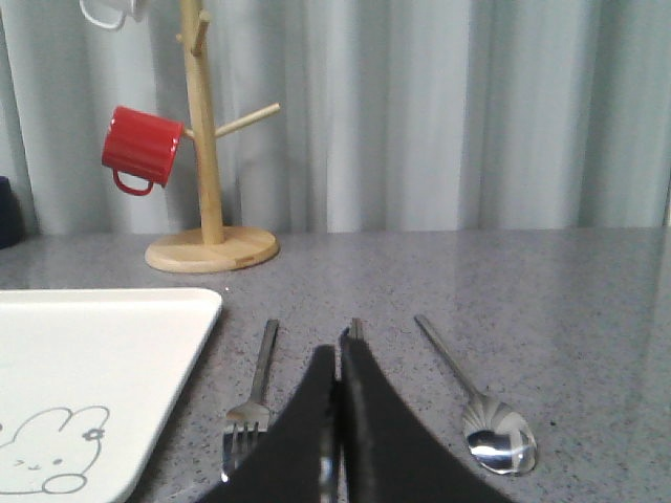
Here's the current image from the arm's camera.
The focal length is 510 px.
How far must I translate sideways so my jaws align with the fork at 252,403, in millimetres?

Maybe 49 mm to the left.

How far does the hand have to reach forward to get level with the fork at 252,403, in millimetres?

141 mm from the fingertips.

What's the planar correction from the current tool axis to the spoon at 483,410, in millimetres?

Move the gripper 81 mm to the right and 122 mm down.

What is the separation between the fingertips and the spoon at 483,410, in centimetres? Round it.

Estimated at 20 cm.

